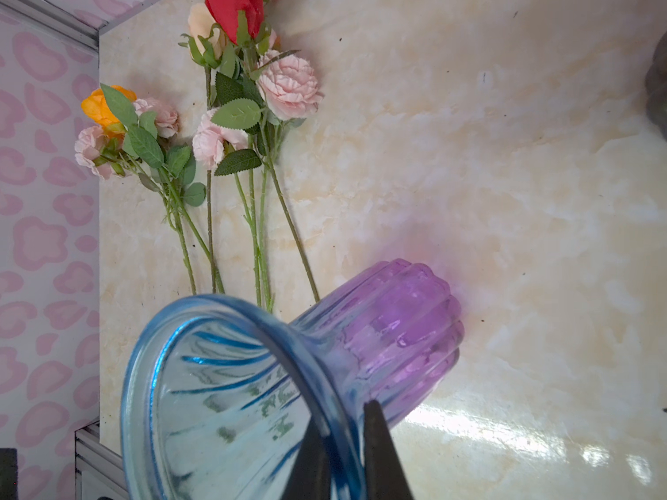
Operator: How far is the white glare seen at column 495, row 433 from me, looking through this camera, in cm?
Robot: Approximately 24.6 centimetres
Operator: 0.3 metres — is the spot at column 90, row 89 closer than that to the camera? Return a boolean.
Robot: False
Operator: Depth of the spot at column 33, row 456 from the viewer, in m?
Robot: Approximately 0.562 metres
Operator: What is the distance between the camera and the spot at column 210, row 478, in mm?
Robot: Approximately 117 millimetres
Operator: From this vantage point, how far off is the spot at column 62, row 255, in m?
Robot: Approximately 0.589 metres
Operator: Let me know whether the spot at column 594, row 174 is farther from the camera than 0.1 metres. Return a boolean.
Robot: True
